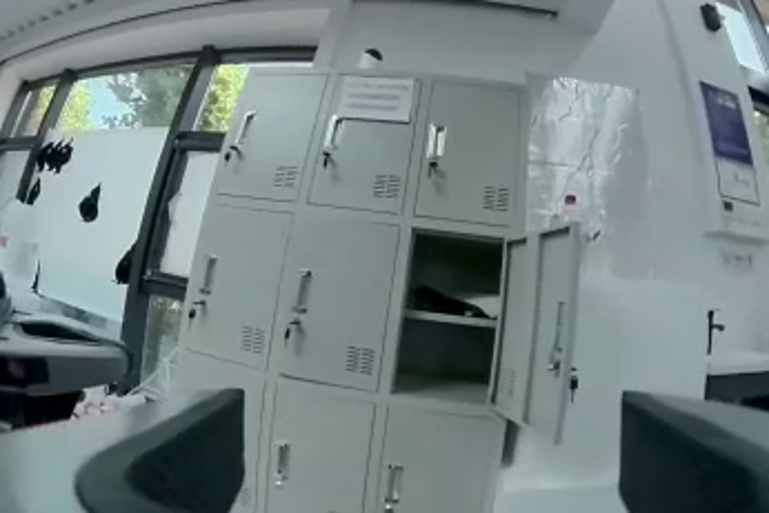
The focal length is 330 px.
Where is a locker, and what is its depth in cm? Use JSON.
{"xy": [467, 180], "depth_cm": 87.5}
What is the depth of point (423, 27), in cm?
153.4
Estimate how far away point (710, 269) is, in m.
1.24
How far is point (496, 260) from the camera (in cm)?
115.0
